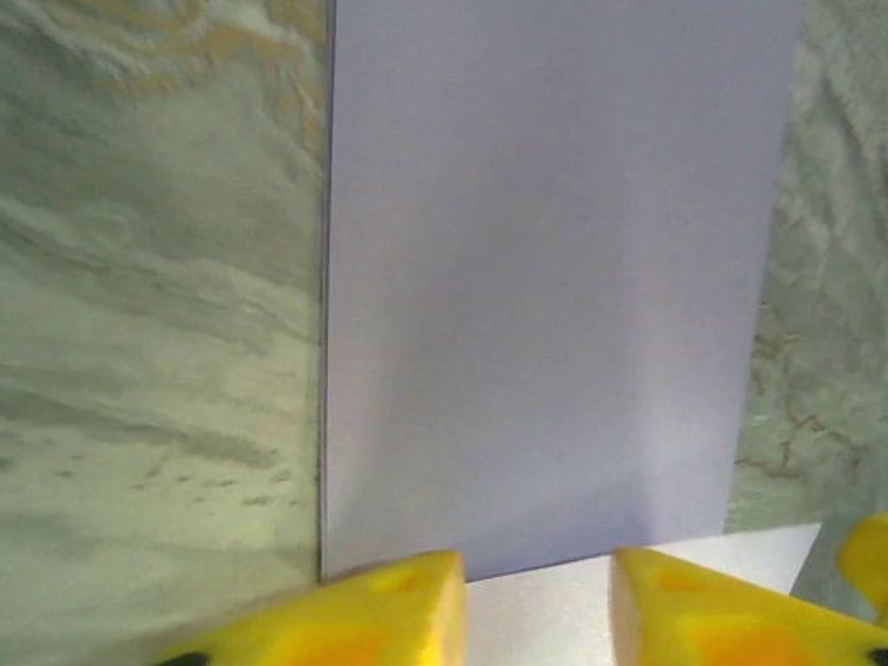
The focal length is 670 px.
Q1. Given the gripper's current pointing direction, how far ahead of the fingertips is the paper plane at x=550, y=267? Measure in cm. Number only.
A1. 3.6

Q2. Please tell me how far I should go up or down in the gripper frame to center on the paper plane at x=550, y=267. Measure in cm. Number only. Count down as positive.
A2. -3.4

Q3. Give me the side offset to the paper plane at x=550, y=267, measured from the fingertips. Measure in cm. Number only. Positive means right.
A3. +0.3

